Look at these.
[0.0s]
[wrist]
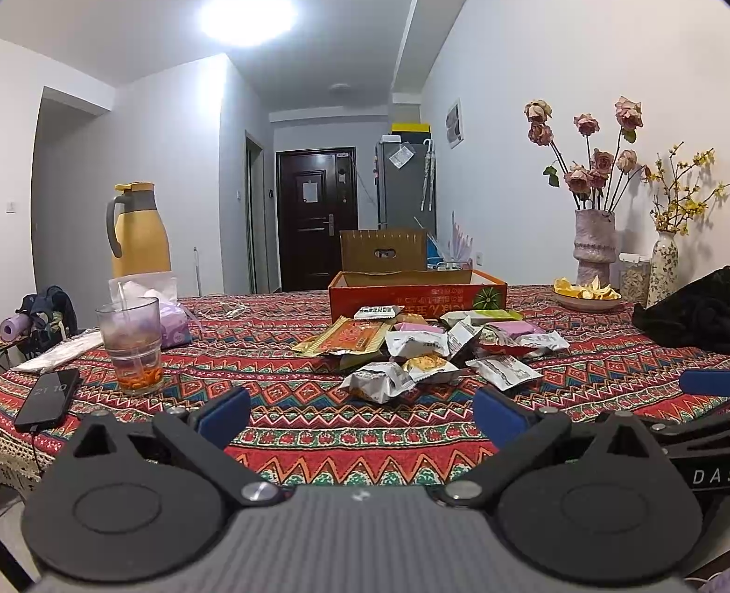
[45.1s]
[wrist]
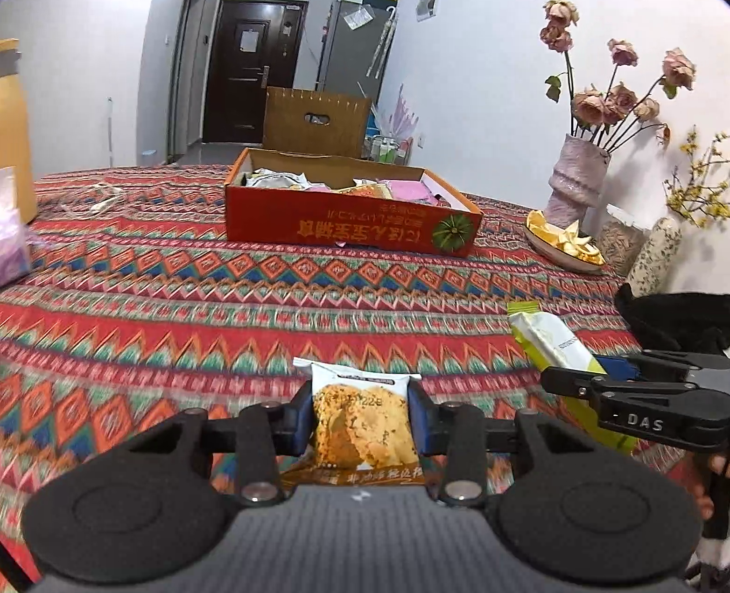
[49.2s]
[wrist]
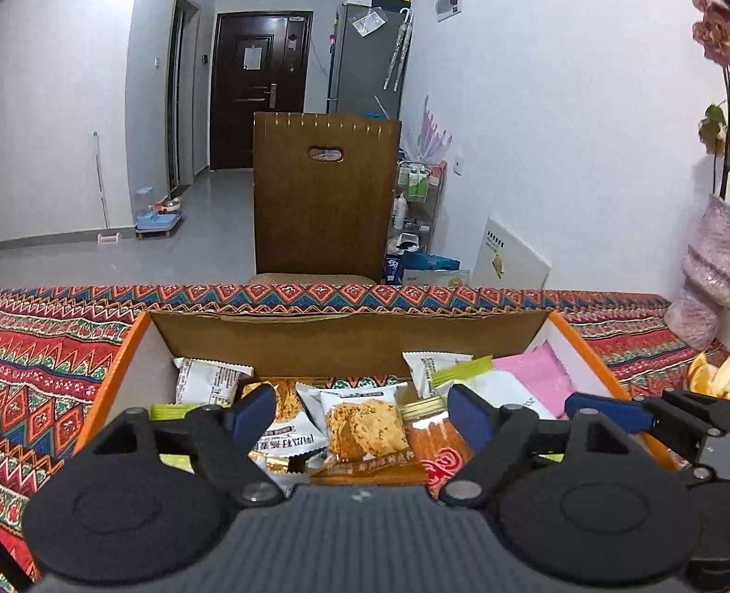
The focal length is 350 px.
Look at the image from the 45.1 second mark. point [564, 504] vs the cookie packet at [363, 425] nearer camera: point [564, 504]
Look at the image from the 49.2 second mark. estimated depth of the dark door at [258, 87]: 359 cm
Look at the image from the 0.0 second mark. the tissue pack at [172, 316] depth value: 51 cm
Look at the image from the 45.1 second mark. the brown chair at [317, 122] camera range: 118 cm
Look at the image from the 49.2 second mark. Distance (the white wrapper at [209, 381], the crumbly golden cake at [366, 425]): 11 cm
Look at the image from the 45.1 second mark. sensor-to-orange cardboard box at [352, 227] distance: 41 cm
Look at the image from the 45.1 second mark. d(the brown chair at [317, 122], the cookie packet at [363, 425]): 128 cm
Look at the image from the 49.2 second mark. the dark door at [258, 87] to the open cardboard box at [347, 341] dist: 443 cm
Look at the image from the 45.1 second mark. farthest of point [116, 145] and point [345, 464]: point [116, 145]
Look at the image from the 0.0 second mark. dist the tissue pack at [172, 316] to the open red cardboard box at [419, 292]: 43 cm
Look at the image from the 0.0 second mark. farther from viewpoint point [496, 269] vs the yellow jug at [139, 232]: point [496, 269]
